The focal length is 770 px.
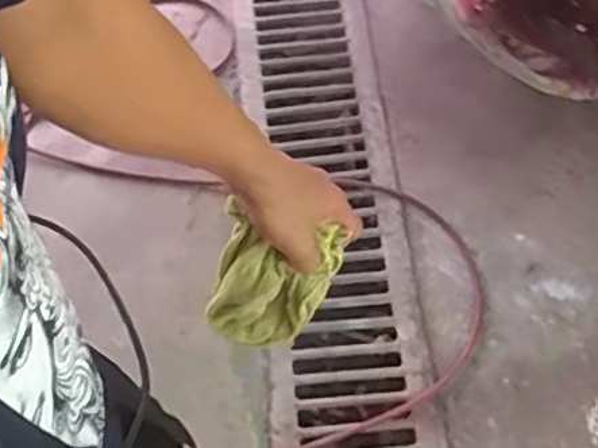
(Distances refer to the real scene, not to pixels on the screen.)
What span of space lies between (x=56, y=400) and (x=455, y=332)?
1.094m

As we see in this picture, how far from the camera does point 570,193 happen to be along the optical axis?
5.040 feet

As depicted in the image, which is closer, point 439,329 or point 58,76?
point 58,76

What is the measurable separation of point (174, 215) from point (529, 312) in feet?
2.230

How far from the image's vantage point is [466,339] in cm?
139.3

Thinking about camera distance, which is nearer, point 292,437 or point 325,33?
point 292,437

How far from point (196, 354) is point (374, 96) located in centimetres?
66.1

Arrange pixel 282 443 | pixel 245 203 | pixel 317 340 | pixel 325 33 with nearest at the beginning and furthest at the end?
pixel 245 203, pixel 282 443, pixel 317 340, pixel 325 33

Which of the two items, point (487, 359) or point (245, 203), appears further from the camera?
point (487, 359)

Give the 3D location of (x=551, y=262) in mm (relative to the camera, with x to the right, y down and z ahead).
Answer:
(474, 72, 1460)

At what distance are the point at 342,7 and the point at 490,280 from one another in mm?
728

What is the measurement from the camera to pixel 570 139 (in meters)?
1.592

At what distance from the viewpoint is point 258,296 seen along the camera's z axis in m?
0.656

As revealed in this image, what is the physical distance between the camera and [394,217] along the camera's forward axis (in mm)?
1518

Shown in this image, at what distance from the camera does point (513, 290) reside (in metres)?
1.437

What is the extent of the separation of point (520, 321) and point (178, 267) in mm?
628

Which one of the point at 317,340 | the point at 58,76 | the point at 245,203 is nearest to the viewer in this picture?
the point at 58,76

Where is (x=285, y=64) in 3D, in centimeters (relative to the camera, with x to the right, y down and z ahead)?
(-3.1, -36.9, 178.2)

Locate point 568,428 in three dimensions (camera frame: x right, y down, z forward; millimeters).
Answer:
(456, 346, 1315)

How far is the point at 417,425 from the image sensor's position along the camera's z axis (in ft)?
4.394

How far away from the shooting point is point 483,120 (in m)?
1.659

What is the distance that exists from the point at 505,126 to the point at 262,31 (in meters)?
0.590

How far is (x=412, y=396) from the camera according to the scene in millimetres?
1363
